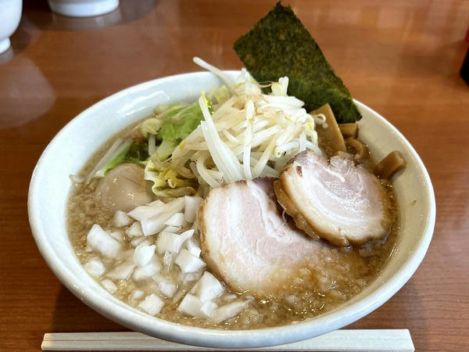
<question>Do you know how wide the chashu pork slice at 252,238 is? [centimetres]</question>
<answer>6.2</answer>
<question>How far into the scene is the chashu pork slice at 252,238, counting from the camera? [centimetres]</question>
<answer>31.3</answer>
